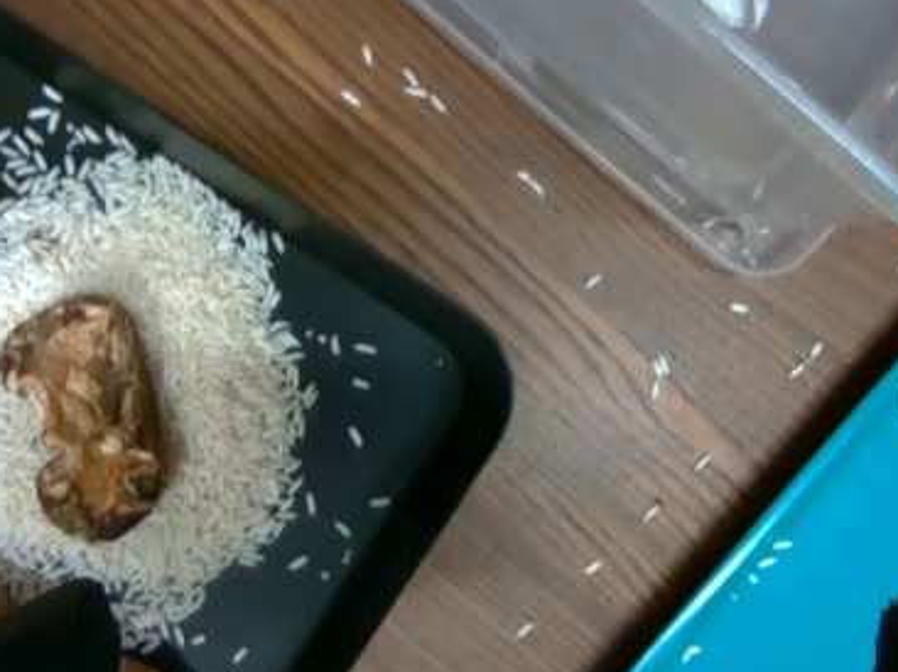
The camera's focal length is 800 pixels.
Operator: Does hugging the left side of the frame give less or more clearance from the brown chunk near x=74, y=364 than hugging the right side?
Robot: less
Operator: Want the brown chunk near x=74, y=364 closer to the image centre? Push it from which side, right or left?
Robot: left
